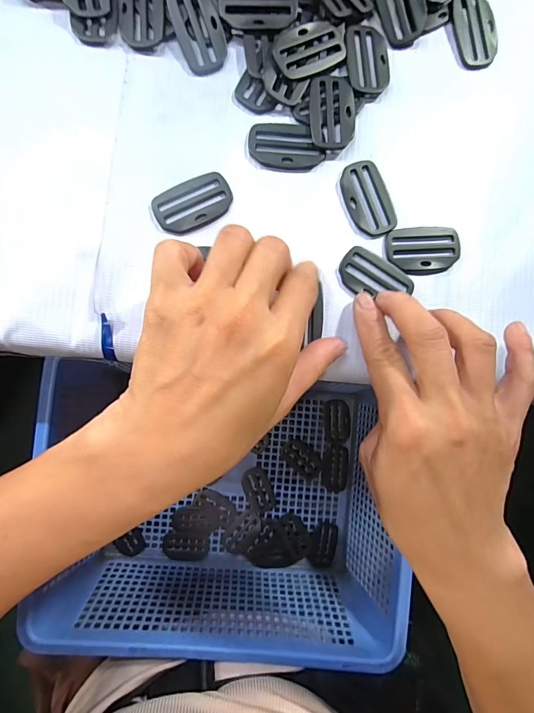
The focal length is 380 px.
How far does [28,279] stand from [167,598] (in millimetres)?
294

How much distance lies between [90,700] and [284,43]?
0.493 meters

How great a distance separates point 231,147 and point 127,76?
7.5 centimetres

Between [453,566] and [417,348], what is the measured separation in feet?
0.344

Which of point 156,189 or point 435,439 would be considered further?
point 156,189

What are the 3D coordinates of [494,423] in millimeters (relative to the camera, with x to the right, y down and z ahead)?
(109, 32, 181)

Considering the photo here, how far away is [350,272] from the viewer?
8.98 inches

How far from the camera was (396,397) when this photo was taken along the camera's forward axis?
18.4cm

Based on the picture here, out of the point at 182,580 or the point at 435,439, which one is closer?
the point at 435,439

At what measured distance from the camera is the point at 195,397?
154 mm

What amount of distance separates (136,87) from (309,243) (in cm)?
13.9

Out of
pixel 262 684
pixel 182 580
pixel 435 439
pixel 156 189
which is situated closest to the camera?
pixel 435 439

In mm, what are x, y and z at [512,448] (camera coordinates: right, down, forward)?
(120, 45, 185)

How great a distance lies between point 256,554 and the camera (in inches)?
15.46

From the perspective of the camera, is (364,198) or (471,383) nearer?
(471,383)

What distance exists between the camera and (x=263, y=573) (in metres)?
0.381

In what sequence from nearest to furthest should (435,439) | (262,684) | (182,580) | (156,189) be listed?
(435,439), (156,189), (262,684), (182,580)

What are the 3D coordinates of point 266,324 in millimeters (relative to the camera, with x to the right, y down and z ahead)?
(0, -14, 158)

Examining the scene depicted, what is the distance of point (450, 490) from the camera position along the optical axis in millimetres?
174

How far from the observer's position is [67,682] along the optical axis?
0.355 m

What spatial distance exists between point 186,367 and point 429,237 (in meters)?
0.172

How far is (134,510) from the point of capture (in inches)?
6.32

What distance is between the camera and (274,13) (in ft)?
0.741
